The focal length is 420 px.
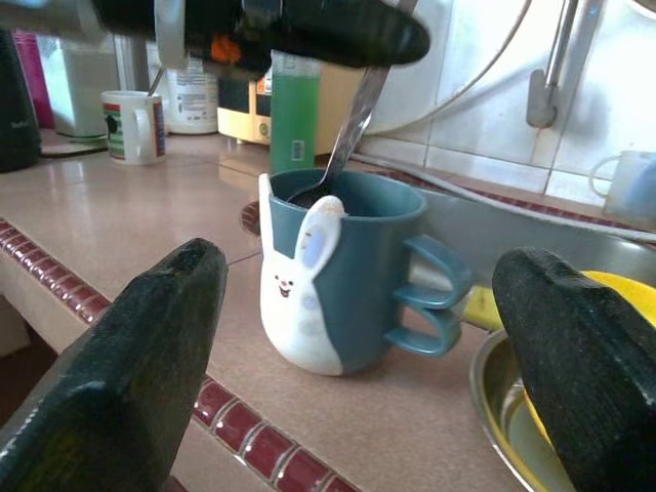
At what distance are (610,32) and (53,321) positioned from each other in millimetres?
663

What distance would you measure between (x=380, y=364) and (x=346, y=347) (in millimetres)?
41

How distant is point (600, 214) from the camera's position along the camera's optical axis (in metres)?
0.526

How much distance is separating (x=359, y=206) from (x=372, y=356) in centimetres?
8.5

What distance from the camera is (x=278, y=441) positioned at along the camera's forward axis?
7.09 inches

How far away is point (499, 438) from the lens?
0.517ft

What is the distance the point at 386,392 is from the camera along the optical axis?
8.25 inches

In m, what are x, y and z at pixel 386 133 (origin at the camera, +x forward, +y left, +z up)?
(0.722, -0.101, 0.187)

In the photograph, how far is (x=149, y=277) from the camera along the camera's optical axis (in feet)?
0.242

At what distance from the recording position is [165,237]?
36.1 cm

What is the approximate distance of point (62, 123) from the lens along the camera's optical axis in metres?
0.693

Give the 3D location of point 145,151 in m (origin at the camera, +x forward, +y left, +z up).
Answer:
(0.554, 0.248, 0.121)

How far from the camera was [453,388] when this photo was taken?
215 mm

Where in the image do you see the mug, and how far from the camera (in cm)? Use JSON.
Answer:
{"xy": [349, 256], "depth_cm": 17.3}

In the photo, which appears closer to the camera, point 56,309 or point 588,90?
point 56,309

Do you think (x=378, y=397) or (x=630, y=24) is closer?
(x=378, y=397)

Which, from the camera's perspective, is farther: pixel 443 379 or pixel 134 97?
pixel 134 97

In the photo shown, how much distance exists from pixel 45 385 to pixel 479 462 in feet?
0.575
